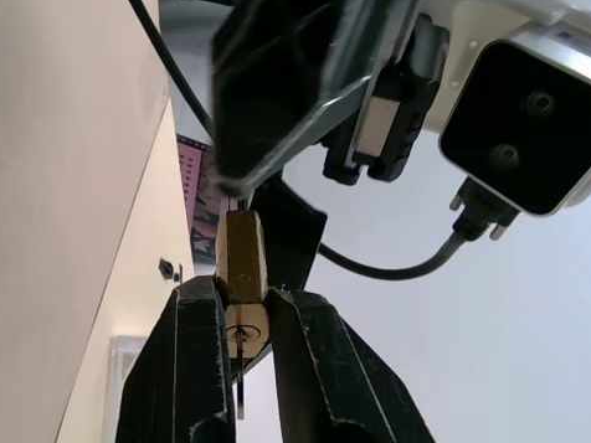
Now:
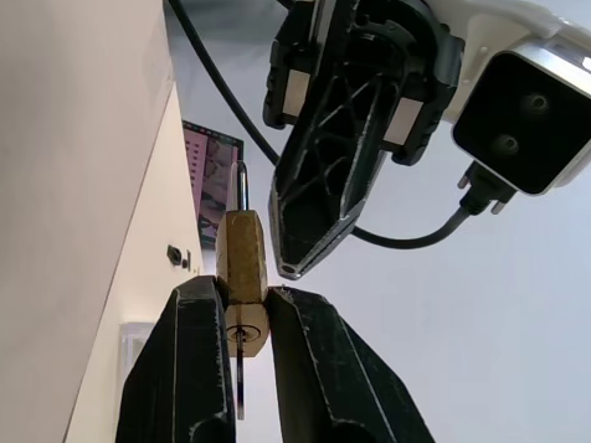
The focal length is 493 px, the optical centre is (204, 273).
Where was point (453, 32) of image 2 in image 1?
[435, 22]
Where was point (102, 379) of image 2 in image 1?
[90, 395]
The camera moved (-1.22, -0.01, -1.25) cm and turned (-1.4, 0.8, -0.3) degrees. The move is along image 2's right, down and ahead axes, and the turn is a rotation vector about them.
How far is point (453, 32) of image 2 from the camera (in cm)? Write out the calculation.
Same point in image 1: (435, 22)
Lens distortion: small
Corrected for the turn = (435, 22) rotated by (1.4, -0.8, 0.3) degrees = (431, 10)
Shift in x = 431 - 453 = -22 px
Pixels from centre = 431 - 204 = 227 px
Depth = (focal length × move right - pixels from centre × move ahead) / shift = (493 × (-1.22) - 227 × (-1.25)) / (-22) = (-601.46 - (-283.75)) / (-22) = -317.71 / (-22) = 14.4 cm
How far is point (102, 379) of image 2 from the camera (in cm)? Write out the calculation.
Same point in image 1: (90, 395)
Lens distortion: small
Corrected for the turn = (90, 395) rotated by (1.4, -0.8, 0.3) degrees = (83, 382)
Shift in x = 83 - 102 = -19 px
Pixels from centre = 83 - 204 = -121 px
Depth = (focal length × move right - pixels from centre × move ahead) / shift = (493 × (-1.22) - (-121) × (-1.25)) / (-19) = (-601.46 - 151.25) / (-19) = -752.71 / (-19) = 39.6 cm
